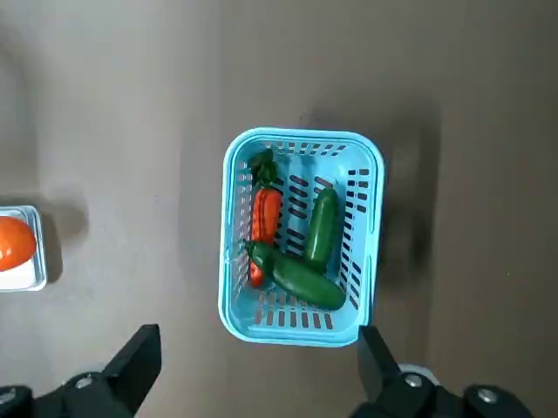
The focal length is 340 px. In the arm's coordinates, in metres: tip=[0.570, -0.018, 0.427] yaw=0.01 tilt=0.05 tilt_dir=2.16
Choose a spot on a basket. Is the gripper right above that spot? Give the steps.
Basket: pixel (296, 134)
Spot straight below the gripper: (282, 223)
Error right in the picture ~ 0.021 m
Error up in the picture ~ 0.127 m
Picture right, in the arm's axes = (cos(yaw), sin(yaw)) = (cos(0.01), sin(0.01)) = (1.000, 0.010)
Picture up, in the arm's axes = (-sin(yaw), cos(yaw)) = (-0.010, 1.000)
Move = error right * picture right + error up * picture up = 0.021 * (1.000, 0.010) + 0.127 * (-0.010, 1.000) = (0.020, 0.127) m
Goal = tip + move = (0.570, -0.018) + (0.020, 0.127) = (0.590, 0.109) m
Length of the move = sqrt(0.020**2 + 0.127**2) = 0.129 m
Lined up (within 0.02 m)? 0.129 >= 0.02, so no
